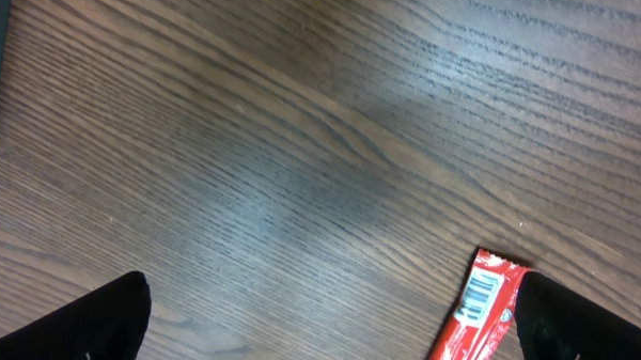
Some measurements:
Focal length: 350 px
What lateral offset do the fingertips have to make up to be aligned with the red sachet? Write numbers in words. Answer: nine centimetres right
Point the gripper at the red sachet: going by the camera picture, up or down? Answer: down
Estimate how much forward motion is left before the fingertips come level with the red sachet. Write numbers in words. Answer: six centimetres
